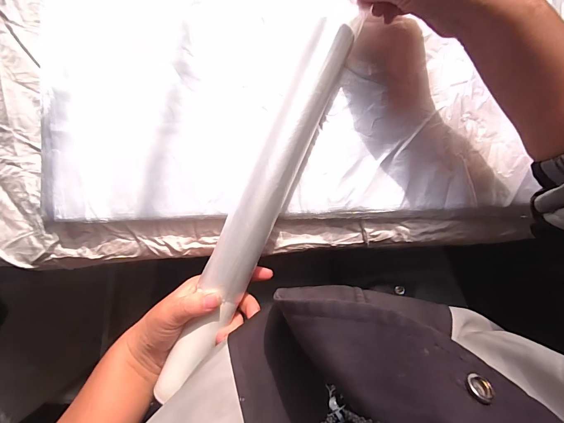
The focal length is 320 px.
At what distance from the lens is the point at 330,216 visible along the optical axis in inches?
12.53

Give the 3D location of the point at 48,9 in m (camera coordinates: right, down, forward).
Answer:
(-0.231, -0.201, 0.322)

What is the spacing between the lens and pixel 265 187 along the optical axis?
282mm

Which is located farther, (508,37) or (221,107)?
(221,107)

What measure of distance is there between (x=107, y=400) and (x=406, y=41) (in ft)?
1.406

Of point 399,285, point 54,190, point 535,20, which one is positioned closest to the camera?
point 535,20

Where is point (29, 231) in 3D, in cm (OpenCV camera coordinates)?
(-25.4, 2.0, 32.7)

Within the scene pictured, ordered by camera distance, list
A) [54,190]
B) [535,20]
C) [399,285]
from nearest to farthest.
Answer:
1. [535,20]
2. [54,190]
3. [399,285]

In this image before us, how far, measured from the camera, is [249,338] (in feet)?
0.777

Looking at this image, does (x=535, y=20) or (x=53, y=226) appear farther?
(x=53, y=226)

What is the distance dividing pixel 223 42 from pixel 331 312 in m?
0.283

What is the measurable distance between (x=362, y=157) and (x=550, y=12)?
164mm

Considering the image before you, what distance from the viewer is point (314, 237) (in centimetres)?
32.9

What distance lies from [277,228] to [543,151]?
0.748 feet

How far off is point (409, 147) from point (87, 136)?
0.314 m

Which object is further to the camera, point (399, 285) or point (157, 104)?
point (399, 285)

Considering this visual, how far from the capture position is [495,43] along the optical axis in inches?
9.53

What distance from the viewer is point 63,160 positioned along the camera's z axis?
12.22 inches

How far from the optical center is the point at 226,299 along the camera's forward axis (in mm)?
279

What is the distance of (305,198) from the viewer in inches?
12.36

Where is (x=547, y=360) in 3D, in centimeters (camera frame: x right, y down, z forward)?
(15.8, 8.9, 19.3)

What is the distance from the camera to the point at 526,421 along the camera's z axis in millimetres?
122

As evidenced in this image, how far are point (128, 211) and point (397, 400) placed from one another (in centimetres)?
28.1
